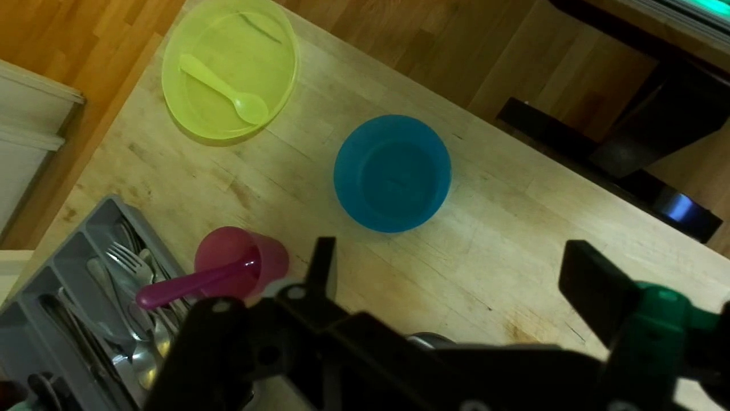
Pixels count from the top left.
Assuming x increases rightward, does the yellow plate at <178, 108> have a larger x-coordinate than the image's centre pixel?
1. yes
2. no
2
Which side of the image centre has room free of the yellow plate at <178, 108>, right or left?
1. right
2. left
1
